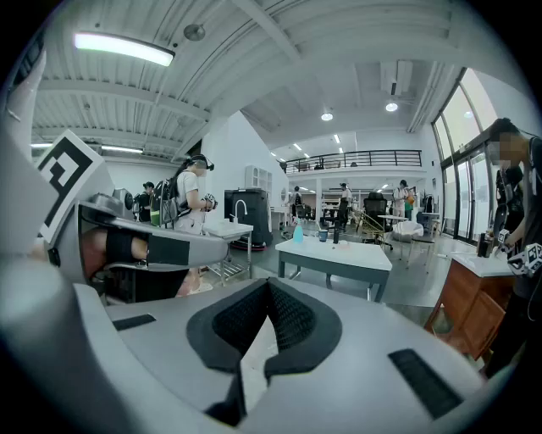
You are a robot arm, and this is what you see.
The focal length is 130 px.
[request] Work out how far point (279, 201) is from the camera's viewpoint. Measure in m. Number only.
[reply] 4.746
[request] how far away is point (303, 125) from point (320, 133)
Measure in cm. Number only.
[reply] 97.8
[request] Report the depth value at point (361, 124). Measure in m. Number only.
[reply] 4.415
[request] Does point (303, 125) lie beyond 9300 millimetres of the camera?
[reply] No
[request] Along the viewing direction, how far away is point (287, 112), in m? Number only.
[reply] 5.150
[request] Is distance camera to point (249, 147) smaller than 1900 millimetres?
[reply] No
